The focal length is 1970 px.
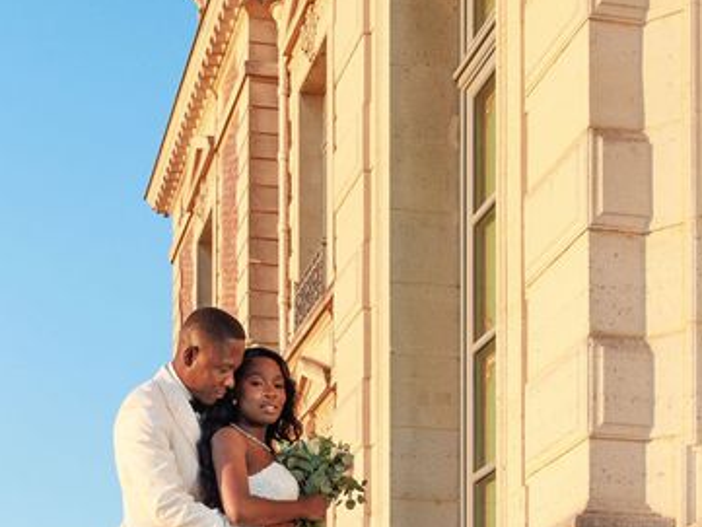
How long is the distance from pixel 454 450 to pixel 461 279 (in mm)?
1108

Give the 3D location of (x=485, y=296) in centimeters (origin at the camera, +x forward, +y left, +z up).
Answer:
(1248, -84, -21)

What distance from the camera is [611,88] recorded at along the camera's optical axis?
335 inches

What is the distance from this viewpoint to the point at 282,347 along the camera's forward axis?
18871 mm

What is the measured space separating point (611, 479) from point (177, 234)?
19.6 metres

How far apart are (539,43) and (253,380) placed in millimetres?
3273

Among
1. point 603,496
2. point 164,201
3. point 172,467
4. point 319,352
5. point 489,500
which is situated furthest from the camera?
point 164,201

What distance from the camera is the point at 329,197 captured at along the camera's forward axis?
49.9ft

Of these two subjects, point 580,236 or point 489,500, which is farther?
point 489,500

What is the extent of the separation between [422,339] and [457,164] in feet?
3.95

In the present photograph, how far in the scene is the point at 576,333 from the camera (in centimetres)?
843

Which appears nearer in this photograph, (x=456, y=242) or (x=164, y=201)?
(x=456, y=242)

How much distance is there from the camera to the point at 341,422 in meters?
14.0

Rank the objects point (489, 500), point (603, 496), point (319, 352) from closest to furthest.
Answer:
point (603, 496) → point (489, 500) → point (319, 352)

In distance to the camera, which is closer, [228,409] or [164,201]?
[228,409]

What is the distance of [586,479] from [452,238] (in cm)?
495

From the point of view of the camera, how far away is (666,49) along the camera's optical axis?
8.43m

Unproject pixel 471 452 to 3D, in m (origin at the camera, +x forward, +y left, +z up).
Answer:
(12.31, -0.75, -1.17)

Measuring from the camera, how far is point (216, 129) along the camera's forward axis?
2281 centimetres

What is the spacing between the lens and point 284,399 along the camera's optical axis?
22.1ft

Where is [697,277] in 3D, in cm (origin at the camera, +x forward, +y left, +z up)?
(807, -140, -6)

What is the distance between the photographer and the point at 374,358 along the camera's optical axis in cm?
1325

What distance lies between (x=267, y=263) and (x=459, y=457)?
780 cm
